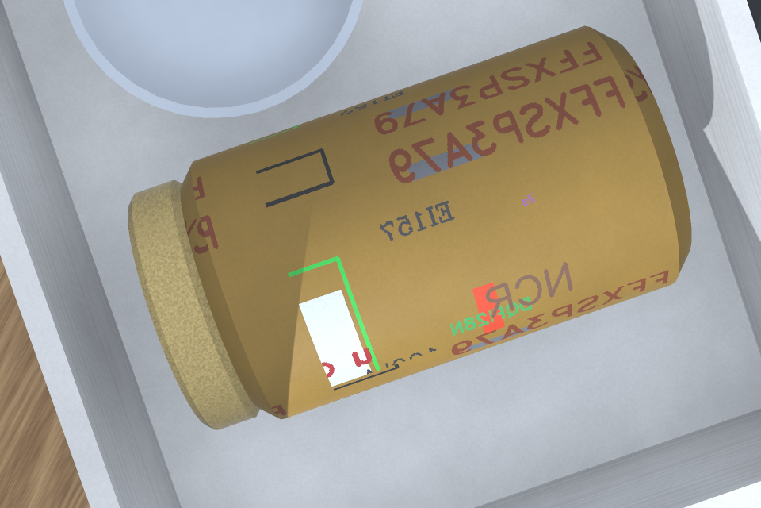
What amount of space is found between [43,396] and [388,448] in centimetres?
10.9

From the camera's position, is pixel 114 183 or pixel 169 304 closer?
pixel 169 304

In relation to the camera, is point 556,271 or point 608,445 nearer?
point 556,271

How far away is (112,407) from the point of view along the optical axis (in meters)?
0.365

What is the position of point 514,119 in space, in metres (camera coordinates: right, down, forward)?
(0.034, -0.034, 0.335)

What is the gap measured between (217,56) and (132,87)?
30 millimetres

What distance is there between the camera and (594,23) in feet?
1.329

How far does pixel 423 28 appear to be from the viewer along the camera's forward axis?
0.404m

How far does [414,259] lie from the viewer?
1.087 ft

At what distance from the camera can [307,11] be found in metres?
0.398

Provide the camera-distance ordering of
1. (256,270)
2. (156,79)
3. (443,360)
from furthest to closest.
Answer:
1. (156,79)
2. (443,360)
3. (256,270)

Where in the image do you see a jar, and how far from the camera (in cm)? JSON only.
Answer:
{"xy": [412, 229], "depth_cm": 33.1}

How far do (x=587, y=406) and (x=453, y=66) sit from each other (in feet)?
0.371

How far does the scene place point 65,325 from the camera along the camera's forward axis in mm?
344

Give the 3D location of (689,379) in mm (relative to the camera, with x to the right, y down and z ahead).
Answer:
(96, 39, 409)

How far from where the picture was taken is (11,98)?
37.1 centimetres

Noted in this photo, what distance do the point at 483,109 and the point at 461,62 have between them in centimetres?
7.0

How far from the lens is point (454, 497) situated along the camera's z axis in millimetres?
410
